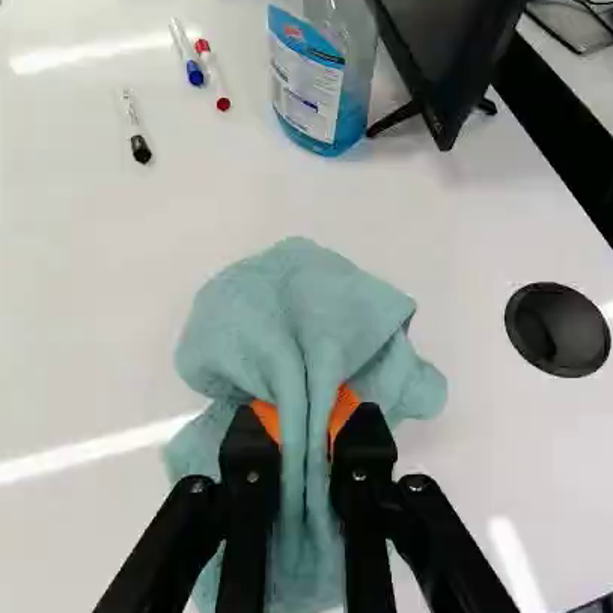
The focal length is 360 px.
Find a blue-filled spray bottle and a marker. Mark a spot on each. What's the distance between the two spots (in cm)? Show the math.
Blue-filled spray bottle: pixel (321, 17), depth ~ 28.5 cm
Marker: pixel (223, 103), depth ~ 41.5 cm
Difference in the image plane ~ 10.7 cm
Depth difference = 41.5 - 28.5 = 13.0 cm
Straight-line distance = sqrt(difference in the image plane**2 + depth difference**2) = sqrt(10.7**2 + 13.0**2) = 16.8 cm
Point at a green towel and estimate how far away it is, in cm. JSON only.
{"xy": [291, 324], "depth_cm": 16.0}
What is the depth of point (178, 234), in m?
0.36
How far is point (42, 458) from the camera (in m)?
0.28
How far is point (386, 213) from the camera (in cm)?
36.6
